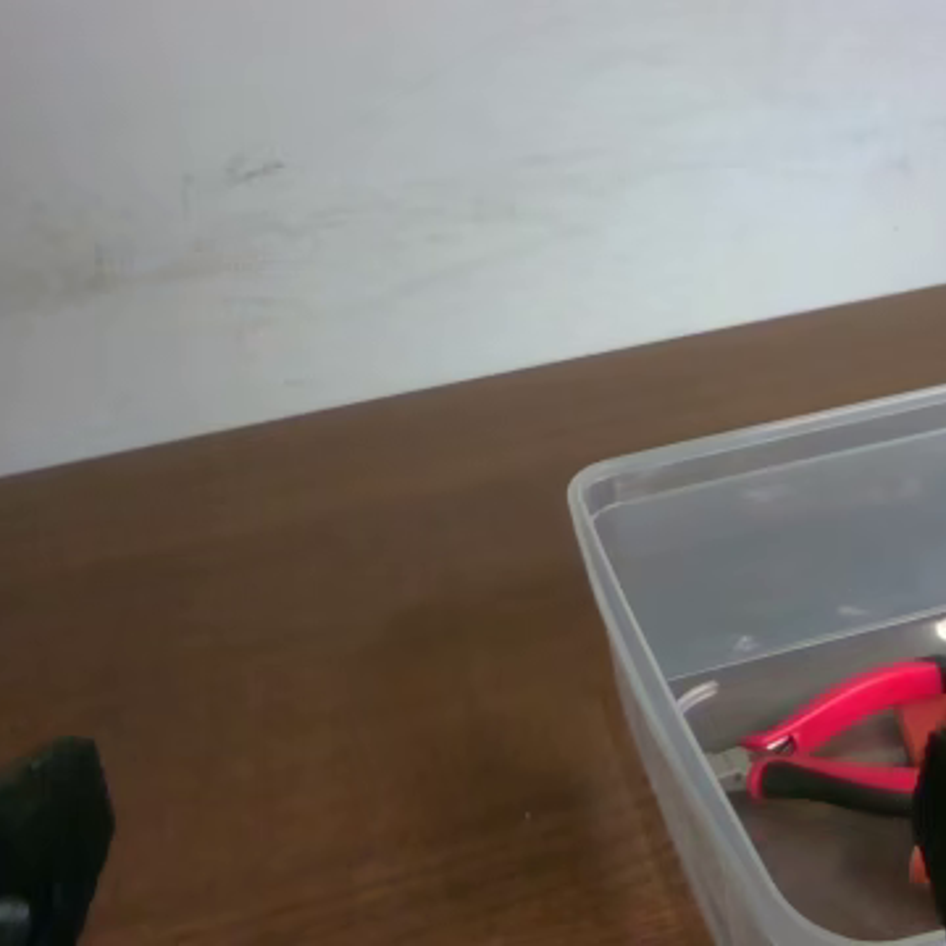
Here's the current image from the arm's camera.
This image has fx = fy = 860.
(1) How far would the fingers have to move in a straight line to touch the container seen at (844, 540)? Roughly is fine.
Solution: About 0.26 m.
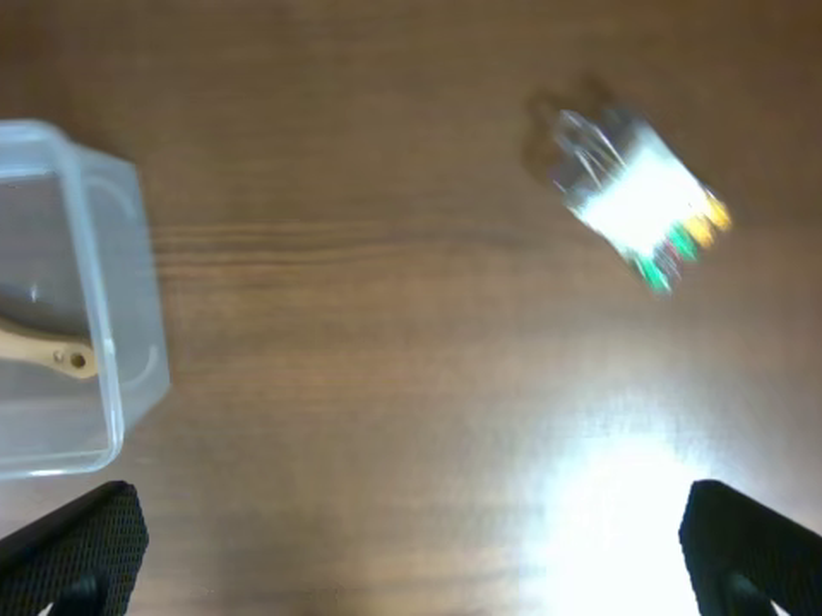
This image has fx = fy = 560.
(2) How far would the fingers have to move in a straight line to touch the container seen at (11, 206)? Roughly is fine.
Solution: About 0.40 m.
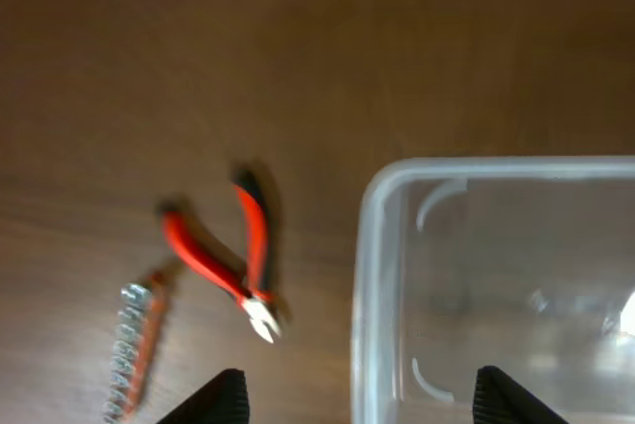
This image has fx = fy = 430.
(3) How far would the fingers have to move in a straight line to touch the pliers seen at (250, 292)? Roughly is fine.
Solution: About 0.20 m.
